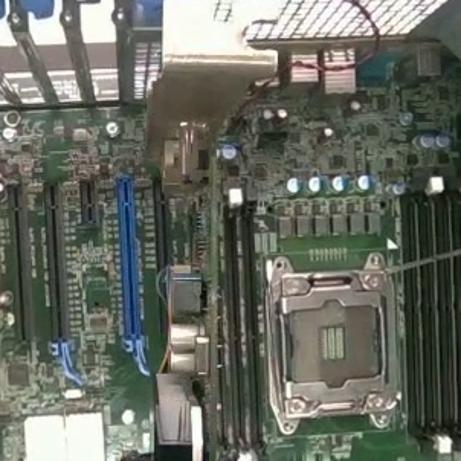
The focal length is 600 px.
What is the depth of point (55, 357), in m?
0.344
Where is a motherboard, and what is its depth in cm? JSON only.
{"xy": [324, 252], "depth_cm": 34.9}
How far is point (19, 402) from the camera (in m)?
0.344
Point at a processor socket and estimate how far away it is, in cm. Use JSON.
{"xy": [327, 318], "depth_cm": 34.8}
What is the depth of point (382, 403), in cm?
35.0
